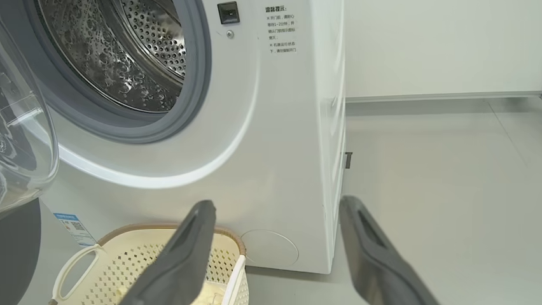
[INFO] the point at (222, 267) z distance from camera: 573 millimetres
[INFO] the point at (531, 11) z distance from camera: 791 millimetres
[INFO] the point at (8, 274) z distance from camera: 344 millimetres
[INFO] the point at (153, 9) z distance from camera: 679 millimetres
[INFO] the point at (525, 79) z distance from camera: 883 millimetres
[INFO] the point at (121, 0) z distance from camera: 659 millimetres
